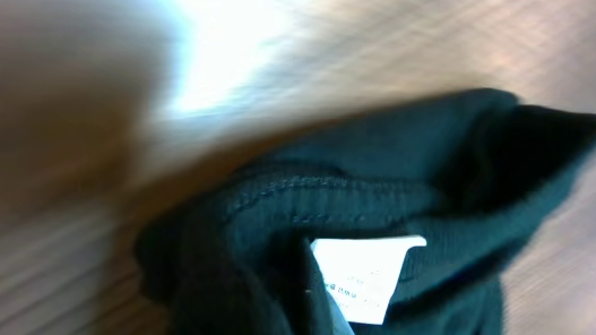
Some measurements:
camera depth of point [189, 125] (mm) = 118
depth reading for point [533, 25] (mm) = 166
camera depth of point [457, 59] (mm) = 154
